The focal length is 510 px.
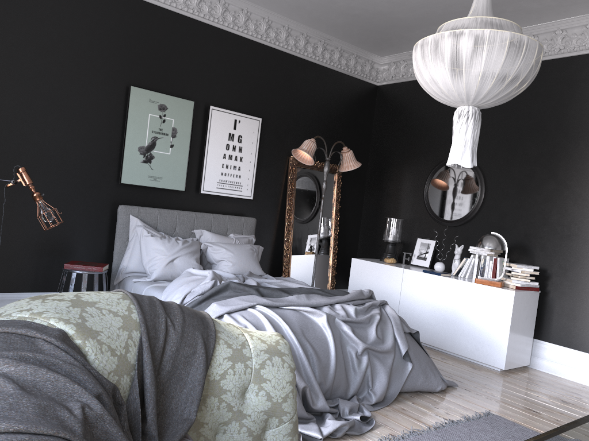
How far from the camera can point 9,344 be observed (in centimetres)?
112

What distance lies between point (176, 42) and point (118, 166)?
1579mm

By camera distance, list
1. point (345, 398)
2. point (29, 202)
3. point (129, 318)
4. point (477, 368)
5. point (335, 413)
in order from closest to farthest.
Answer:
point (129, 318) < point (335, 413) < point (345, 398) < point (29, 202) < point (477, 368)

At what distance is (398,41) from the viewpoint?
22.7ft

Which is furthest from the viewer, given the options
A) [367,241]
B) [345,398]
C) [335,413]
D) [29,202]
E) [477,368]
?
[367,241]

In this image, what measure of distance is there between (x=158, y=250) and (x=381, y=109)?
169 inches

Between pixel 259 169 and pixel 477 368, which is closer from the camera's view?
pixel 477 368

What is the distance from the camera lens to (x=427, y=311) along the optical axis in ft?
20.2

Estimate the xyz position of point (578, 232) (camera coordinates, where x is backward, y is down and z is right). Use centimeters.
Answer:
(-550, 2, 307)

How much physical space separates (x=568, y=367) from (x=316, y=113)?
14.5ft

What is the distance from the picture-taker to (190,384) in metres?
1.62

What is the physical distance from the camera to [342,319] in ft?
13.5

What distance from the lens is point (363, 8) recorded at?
5.99 metres

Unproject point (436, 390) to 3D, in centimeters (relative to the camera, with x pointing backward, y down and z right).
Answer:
(-447, 141, 125)

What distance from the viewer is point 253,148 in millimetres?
6540

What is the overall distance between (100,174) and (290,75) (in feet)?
9.40

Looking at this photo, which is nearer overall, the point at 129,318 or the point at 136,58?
the point at 129,318

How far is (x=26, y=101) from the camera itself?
4915 mm

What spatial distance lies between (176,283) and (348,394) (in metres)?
1.79

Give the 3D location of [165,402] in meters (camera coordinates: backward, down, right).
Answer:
(-1.55, 0.52, -0.39)

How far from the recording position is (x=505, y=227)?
6141 mm

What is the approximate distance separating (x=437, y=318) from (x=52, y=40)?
510cm
